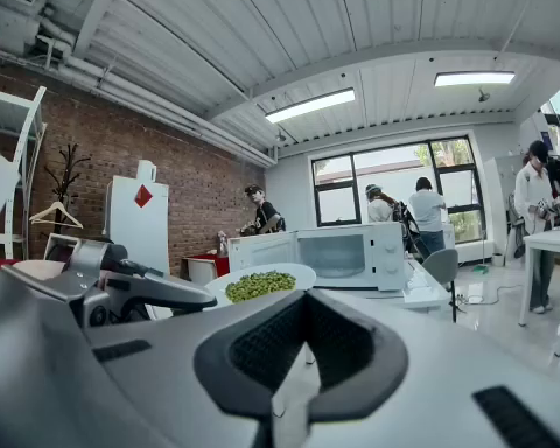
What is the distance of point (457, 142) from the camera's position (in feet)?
6.180

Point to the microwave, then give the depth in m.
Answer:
[347,256], 0.640 m

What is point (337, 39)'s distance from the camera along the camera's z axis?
101.8 centimetres

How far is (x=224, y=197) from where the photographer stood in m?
2.744

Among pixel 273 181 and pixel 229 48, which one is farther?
pixel 273 181

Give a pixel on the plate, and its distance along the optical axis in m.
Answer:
[259,284], 0.199 m

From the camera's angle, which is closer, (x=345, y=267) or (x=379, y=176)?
(x=345, y=267)

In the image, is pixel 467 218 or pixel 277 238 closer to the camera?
pixel 277 238

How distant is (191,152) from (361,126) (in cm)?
268.6

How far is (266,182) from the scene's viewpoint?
3.655 meters

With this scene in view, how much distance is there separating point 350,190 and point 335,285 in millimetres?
2706

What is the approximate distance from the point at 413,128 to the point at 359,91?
4.079 ft

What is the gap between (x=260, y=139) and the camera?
9.896ft

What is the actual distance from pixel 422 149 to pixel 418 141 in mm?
169

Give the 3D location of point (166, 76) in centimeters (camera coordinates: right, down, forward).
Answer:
(-130.8, -153.4, 139.7)

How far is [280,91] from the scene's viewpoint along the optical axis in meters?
1.607

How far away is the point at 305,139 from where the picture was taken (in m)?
3.032

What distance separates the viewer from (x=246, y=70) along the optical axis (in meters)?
1.462

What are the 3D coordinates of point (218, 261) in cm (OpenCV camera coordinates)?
(-61.2, 38.2, 175.5)
